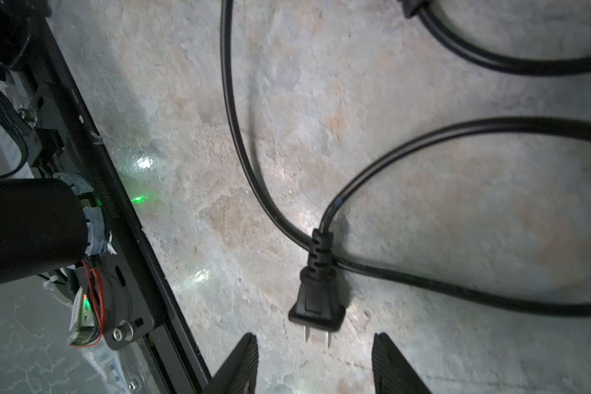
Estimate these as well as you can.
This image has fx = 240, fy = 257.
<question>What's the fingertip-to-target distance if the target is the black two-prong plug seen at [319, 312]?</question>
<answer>0.026 meters</answer>
